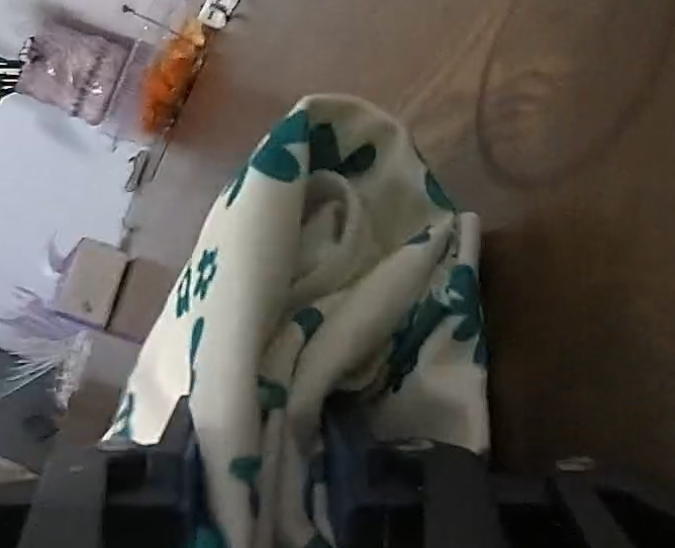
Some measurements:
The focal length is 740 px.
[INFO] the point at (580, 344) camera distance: 137 millimetres
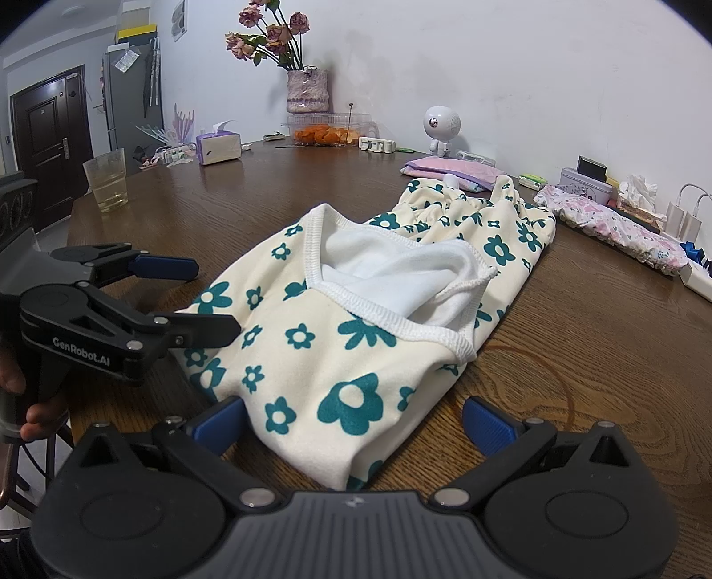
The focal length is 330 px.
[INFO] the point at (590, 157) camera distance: 448 millimetres
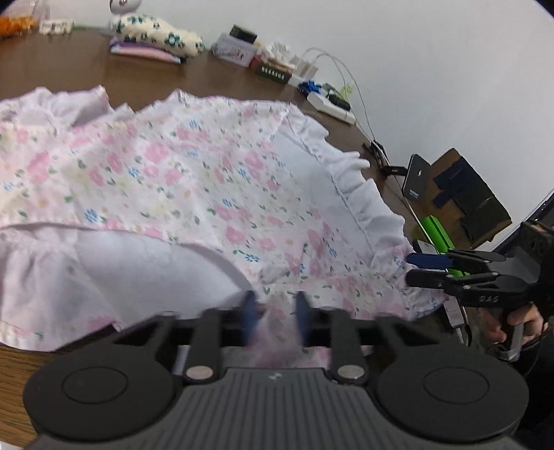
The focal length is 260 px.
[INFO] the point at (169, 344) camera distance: 77 millimetres
